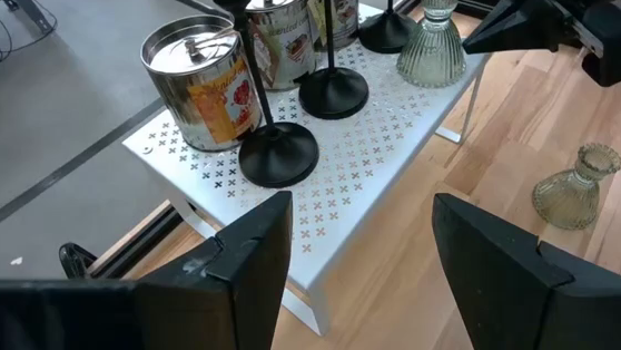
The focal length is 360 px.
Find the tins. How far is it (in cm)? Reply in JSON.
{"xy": [195, 80], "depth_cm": 26.6}
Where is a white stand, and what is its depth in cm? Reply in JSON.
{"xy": [361, 161], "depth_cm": 30.7}
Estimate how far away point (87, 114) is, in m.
1.931
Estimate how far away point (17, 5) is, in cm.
249.1
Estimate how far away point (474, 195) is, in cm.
45.4
